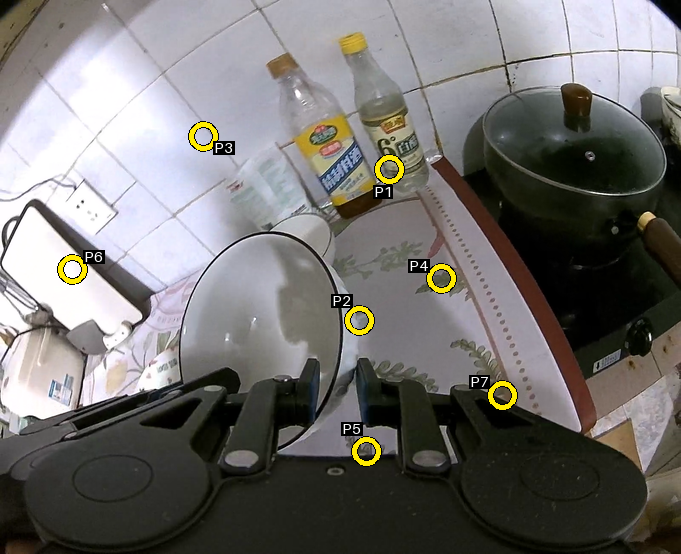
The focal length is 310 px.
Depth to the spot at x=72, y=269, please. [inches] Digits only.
18.7
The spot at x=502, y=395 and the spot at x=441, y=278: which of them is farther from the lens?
spot at x=441, y=278
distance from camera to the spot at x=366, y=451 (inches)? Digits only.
11.4
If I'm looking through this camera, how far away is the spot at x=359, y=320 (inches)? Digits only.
14.8
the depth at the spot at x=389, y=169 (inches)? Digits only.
16.9
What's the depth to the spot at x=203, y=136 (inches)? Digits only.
15.4
